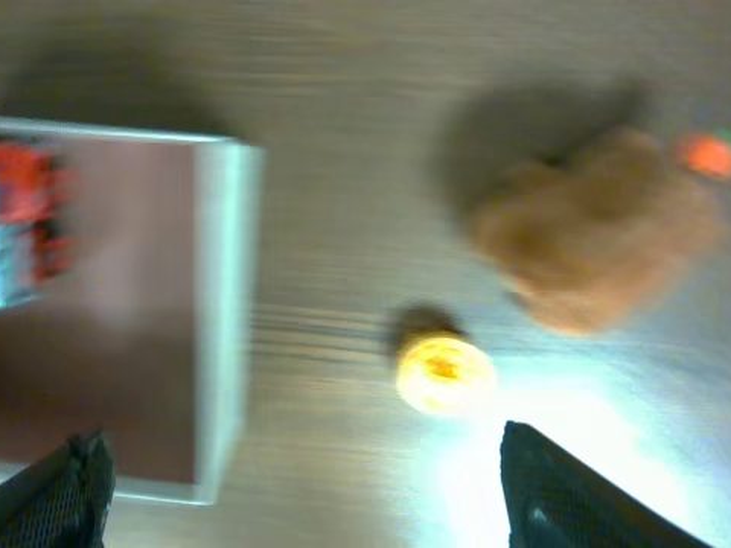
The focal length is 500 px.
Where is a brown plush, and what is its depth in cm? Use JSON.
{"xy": [594, 229], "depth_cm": 24.8}
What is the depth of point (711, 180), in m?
0.294
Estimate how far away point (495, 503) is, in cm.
34.8
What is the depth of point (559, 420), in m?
0.332
